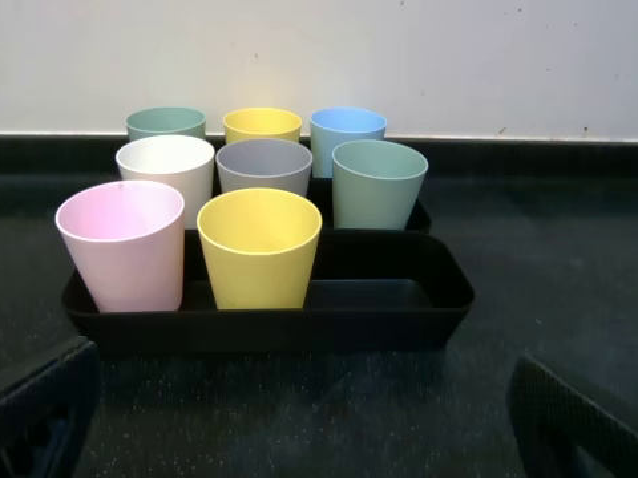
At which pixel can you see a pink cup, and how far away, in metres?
(122, 246), 0.238 metres

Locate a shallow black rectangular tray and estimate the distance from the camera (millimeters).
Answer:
(399, 287), 346 millimeters

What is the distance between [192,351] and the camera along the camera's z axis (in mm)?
274

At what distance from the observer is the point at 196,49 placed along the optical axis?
1.336 feet

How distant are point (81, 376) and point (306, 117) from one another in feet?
1.336

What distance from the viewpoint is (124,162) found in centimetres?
32.9

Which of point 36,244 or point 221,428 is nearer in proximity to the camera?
point 221,428

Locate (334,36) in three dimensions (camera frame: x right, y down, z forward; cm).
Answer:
(1.4, -19.7, 42.0)

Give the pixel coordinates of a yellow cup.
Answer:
[259,246]

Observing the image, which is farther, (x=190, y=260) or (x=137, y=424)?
(x=190, y=260)

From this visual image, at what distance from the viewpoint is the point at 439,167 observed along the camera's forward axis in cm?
50.2

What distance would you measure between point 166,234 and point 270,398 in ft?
0.383

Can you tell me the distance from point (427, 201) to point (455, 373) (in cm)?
22.8

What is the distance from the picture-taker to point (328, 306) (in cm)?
32.5

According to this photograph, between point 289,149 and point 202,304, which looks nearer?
point 202,304

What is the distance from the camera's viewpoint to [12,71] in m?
0.402

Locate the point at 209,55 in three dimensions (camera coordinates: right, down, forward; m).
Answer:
(-0.107, -0.179, 0.411)

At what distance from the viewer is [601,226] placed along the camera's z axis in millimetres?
458

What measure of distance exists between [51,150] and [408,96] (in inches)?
15.29

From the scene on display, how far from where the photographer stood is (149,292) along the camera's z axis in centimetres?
26.9
